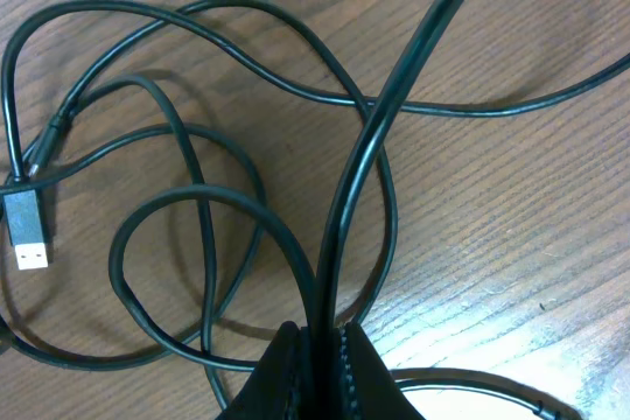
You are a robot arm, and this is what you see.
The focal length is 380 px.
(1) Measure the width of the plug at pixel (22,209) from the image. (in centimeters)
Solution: 1.6
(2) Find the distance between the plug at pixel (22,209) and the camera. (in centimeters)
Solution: 18.3
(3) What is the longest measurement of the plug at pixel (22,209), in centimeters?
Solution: 3.7
